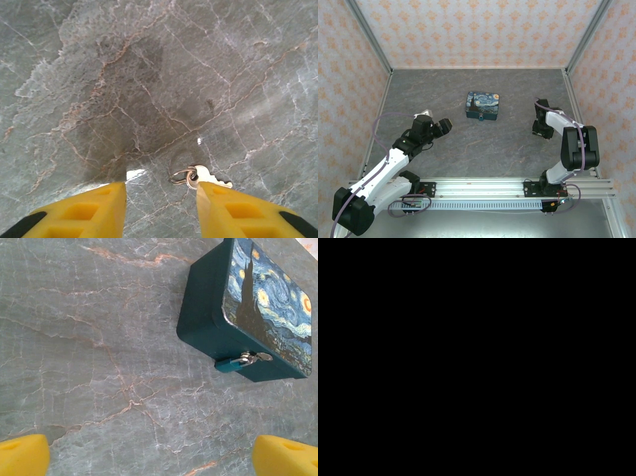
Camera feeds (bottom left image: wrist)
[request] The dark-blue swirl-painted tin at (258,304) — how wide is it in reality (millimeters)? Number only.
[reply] 205
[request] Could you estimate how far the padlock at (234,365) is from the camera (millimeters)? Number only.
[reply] 296
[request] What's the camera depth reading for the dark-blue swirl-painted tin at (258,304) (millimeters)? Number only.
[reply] 260
